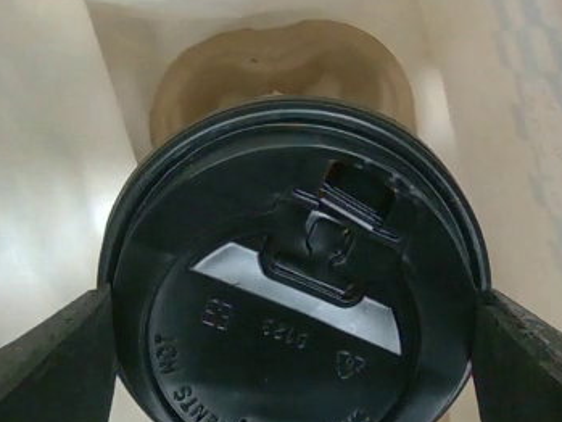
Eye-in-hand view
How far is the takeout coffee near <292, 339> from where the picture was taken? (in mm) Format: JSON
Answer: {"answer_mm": 148}
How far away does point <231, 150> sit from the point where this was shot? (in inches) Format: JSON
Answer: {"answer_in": 5.4}
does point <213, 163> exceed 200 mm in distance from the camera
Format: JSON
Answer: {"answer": false}
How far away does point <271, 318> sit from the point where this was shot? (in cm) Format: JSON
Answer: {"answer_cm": 14.7}
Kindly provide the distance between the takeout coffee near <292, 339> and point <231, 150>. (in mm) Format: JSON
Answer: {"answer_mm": 42}
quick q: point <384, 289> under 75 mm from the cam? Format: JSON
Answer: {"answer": false}
